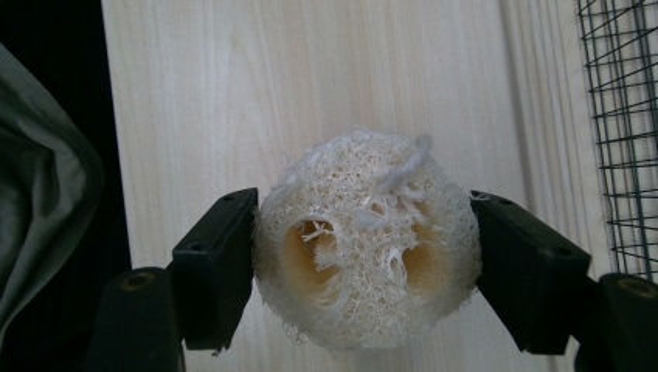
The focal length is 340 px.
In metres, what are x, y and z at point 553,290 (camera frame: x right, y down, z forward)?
(0.043, 0.020, 0.064)

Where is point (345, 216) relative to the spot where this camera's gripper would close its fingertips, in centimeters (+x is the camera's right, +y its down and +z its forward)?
(-0.5, 0.0, -4.0)

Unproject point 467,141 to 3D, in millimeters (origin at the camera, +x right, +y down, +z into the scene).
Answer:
(72, -23, 174)

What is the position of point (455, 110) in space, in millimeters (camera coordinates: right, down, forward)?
(66, -39, 174)

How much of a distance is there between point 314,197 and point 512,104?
14.8cm

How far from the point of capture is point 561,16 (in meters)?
0.173

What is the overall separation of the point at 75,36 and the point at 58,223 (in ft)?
0.512

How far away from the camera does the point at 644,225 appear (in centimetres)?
16.2

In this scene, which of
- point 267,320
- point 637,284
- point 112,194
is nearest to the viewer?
point 637,284

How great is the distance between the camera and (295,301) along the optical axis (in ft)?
0.256

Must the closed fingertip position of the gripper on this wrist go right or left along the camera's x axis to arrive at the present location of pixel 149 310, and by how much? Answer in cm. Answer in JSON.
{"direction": "left", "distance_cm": 3.8}

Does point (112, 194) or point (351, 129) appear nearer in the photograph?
point (351, 129)

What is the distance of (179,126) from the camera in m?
0.180

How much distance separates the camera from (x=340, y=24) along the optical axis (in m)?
0.178

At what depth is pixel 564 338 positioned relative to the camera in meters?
0.068

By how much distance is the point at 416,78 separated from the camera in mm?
176

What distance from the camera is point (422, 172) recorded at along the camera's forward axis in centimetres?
7.2

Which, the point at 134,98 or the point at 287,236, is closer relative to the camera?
the point at 287,236

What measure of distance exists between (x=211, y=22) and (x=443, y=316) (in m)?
0.181

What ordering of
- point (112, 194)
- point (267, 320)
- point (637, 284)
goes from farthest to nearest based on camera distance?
point (112, 194) → point (267, 320) → point (637, 284)

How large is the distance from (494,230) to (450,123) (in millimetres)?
107

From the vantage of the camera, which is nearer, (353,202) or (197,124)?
(353,202)

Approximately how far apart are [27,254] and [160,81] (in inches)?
7.34

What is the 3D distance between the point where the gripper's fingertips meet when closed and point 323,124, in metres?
0.076

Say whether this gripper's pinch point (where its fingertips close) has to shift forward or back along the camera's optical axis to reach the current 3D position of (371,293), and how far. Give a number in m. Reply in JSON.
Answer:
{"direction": "back", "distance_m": 0.037}

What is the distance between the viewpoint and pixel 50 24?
0.278 metres

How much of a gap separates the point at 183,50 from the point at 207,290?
15.8cm
